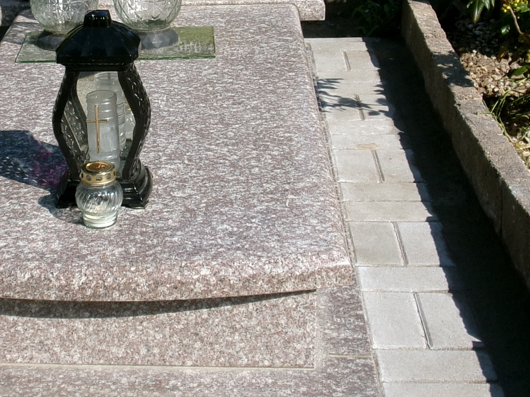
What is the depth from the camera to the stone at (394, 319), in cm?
213.5
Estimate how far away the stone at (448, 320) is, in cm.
215.6
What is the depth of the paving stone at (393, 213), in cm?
256.4
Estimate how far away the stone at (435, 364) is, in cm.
198.2
